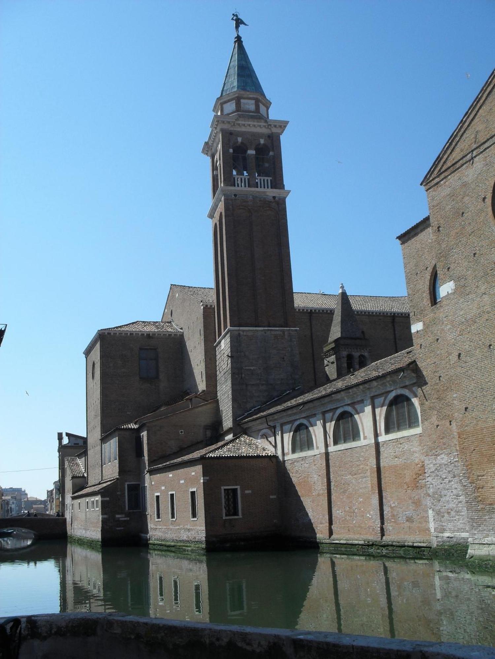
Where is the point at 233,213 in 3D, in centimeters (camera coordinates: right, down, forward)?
(-66, -566, 3095)

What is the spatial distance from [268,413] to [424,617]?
15634 millimetres

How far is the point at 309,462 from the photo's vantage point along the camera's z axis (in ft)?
70.7

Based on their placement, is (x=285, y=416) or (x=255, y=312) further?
(x=255, y=312)

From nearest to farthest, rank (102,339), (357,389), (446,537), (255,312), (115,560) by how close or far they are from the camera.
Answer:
(446,537)
(357,389)
(115,560)
(255,312)
(102,339)

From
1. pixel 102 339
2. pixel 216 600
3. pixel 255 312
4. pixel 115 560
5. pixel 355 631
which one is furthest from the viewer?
pixel 102 339

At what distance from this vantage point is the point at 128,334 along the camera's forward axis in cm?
3703

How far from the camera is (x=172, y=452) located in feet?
95.3

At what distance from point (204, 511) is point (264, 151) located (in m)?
19.2

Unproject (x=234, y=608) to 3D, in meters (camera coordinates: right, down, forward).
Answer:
(-0.22, 4.61, 10.50)

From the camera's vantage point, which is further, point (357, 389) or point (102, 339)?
point (102, 339)

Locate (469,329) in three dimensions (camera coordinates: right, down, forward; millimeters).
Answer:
(4725, -4, 13555)

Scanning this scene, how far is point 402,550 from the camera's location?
1623cm

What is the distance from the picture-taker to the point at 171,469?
25.6 meters

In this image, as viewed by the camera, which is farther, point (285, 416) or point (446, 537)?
point (285, 416)

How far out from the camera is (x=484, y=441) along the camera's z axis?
42.3ft

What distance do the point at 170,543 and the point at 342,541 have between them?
8367mm

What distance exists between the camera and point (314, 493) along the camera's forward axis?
69.3 feet

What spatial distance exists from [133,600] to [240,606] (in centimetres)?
280

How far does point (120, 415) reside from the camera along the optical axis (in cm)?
3578

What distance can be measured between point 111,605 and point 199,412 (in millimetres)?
18069

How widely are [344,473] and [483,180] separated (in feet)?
32.4

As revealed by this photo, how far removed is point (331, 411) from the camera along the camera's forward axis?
2022 cm
